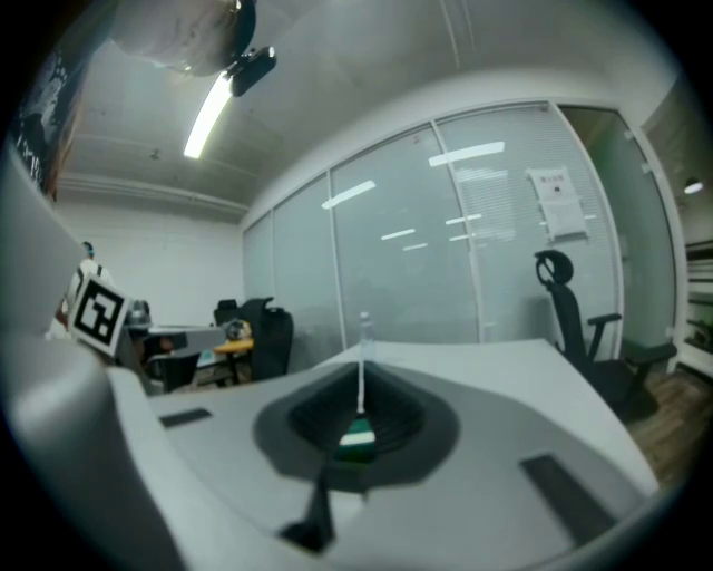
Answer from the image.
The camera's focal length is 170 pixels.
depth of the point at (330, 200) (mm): 1536
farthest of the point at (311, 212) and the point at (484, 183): point at (311, 212)
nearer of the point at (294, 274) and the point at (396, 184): point at (396, 184)
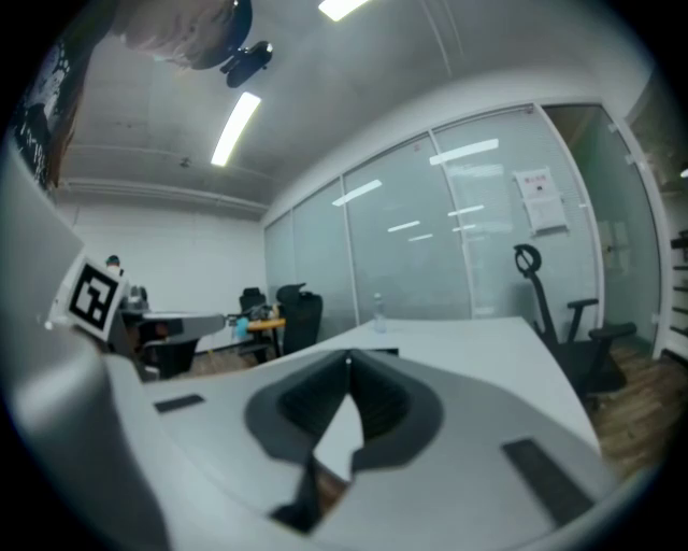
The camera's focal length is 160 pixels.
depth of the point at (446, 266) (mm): 1148
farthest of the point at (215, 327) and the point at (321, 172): point at (321, 172)
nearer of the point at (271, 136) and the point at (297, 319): point at (297, 319)
